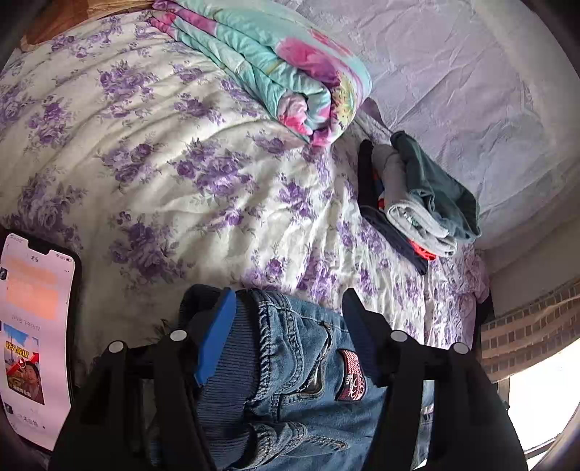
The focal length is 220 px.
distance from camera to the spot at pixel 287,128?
The camera is 28.8 centimeters from the spot at pixel 287,128.
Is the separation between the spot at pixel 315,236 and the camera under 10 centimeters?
no
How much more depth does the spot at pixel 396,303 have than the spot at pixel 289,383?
The gap is 20.2 centimeters.
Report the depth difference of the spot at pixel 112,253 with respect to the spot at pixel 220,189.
About -7.0 centimeters.
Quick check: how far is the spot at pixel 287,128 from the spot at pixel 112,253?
Roughly 26.5 centimeters in a straight line.
